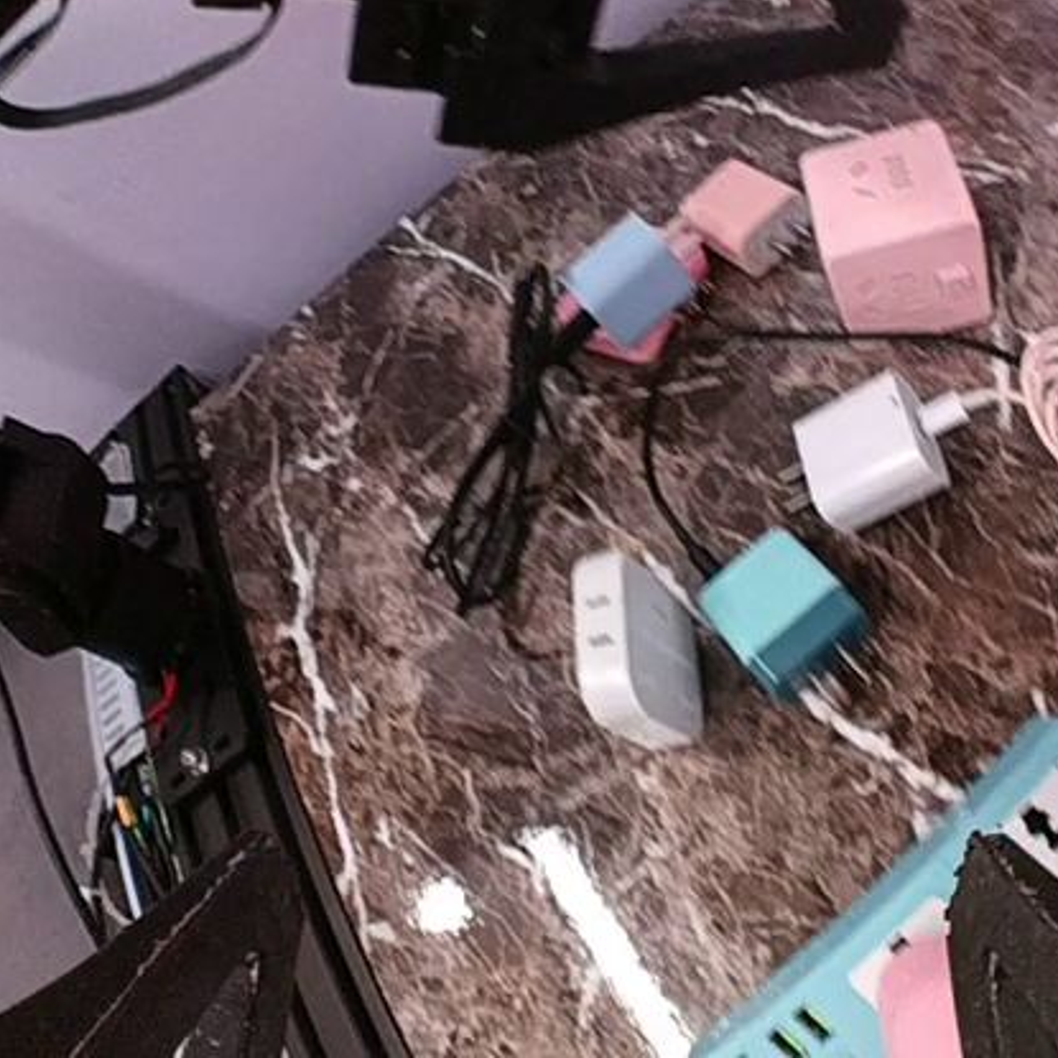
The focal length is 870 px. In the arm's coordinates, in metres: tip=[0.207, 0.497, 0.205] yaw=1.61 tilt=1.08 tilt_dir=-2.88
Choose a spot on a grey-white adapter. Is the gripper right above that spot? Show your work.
Grey-white adapter: pixel (636, 643)
Going straight down, the gripper lands at: (845, 923)
Offset right in the image ≈ -0.052 m
Offset up in the image ≈ 0.086 m
Image right, in the arm's axes = (cos(yaw), sin(yaw)) = (cos(1.61), sin(1.61)) = (-0.039, 0.999)
Image up, in the arm's axes = (-sin(yaw), cos(yaw)) = (-0.999, -0.039)
Move = offset right × image right + offset up × image up = -0.052 × (-0.039, 0.999) + 0.086 × (-0.999, -0.039) = (-0.084, -0.055) m
Target = tip + move = (0.207, 0.497) + (-0.084, -0.055) = (0.123, 0.442) m
Length of the move = √((-0.084)² + (-0.055)²) = 0.100 m
Lined up (within 0.02 m)? 0.100 ≥ 0.02, so no
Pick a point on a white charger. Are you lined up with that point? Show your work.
White charger: pixel (868, 449)
Going straight down, the gripper lands at: (845, 923)
Offset right in the image ≈ 0.024 m
Offset up in the image ≈ 0.150 m
Image right, in the arm's axes = (cos(yaw), sin(yaw)) = (cos(1.61), sin(1.61)) = (-0.039, 0.999)
Image up, in the arm's axes = (-sin(yaw), cos(yaw)) = (-0.999, -0.039)
Move = offset right × image right + offset up × image up = 0.024 × (-0.039, 0.999) + 0.150 × (-0.999, -0.039) = (-0.151, 0.018) m
Target = tip + move = (0.207, 0.497) + (-0.151, 0.018) = (0.056, 0.515) m
Length of the move = √((-0.151)² + 0.018²) = 0.152 m
Lined up (within 0.02 m)? 0.152 ≥ 0.02, so no
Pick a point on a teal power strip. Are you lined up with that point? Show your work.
Teal power strip: pixel (883, 921)
Going straight down, the gripper lands at: (845, 923)
Offset right in the image ≈ 0.012 m
Offset up in the image ≈ -0.001 m
Image right, in the arm's axes = (cos(yaw), sin(yaw)) = (cos(1.61), sin(1.61)) = (-0.039, 0.999)
Image up, in the arm's axes = (-sin(yaw), cos(yaw)) = (-0.999, -0.039)
Move = offset right × image right + offset up × image up = 0.012 × (-0.039, 0.999) + (-0.001) × (-0.999, -0.039) = (0.001, 0.012) m
Target = tip + move = (0.207, 0.497) + (0.001, 0.012) = (0.208, 0.509) m
Length of the move = √(0.001² + 0.012²) = 0.012 m
Lined up (within 0.02 m)? 0.012 < 0.02, so yes
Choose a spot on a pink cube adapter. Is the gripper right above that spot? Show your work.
Pink cube adapter: pixel (898, 225)
Going straight down, the gripper lands at: (845, 923)
Offset right in the image ≈ 0.054 m
Offset up in the image ≈ 0.220 m
Image right, in the arm's axes = (cos(yaw), sin(yaw)) = (cos(1.61), sin(1.61)) = (-0.039, 0.999)
Image up, in the arm's axes = (-sin(yaw), cos(yaw)) = (-0.999, -0.039)
Move = offset right × image right + offset up × image up = 0.054 × (-0.039, 0.999) + 0.220 × (-0.999, -0.039) = (-0.222, 0.045) m
Target = tip + move = (0.207, 0.497) + (-0.222, 0.045) = (-0.015, 0.542) m
Length of the move = √((-0.222)² + 0.045²) = 0.227 m
Lined up (within 0.02 m)? 0.227 ≥ 0.02, so no
